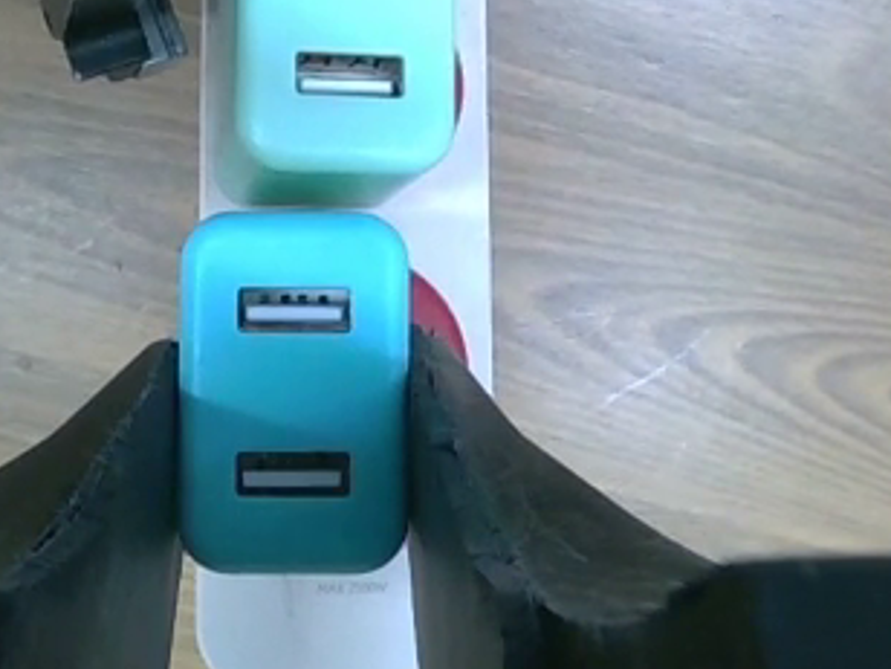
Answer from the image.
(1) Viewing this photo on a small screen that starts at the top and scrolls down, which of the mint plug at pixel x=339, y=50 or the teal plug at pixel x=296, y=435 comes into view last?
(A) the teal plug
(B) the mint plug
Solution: (A) the teal plug
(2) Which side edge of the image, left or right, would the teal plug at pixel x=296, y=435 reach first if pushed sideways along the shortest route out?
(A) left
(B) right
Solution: (A) left
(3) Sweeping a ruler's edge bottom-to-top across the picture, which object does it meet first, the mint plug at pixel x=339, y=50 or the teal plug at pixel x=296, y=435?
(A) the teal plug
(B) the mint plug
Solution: (A) the teal plug
